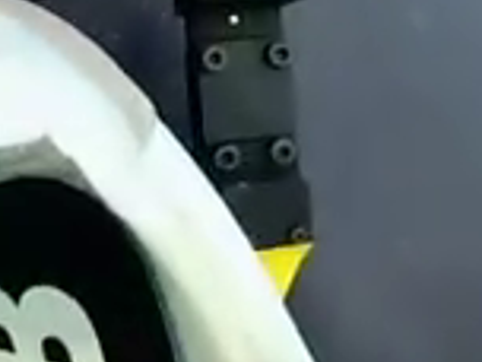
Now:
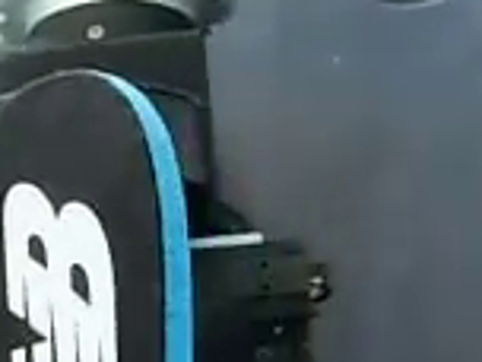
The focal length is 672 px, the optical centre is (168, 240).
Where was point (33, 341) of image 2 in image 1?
moved
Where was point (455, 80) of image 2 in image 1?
out of view
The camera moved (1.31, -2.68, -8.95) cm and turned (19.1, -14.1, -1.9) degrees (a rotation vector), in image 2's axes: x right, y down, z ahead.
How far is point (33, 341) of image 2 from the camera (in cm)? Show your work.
Match in image 1: it moved, so can't triangulate
Depth by eye ≈ 13.1 cm
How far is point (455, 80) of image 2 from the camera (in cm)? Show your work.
Match in image 1: out of view, so can't triangulate
Depth by eye ≈ 35.8 cm
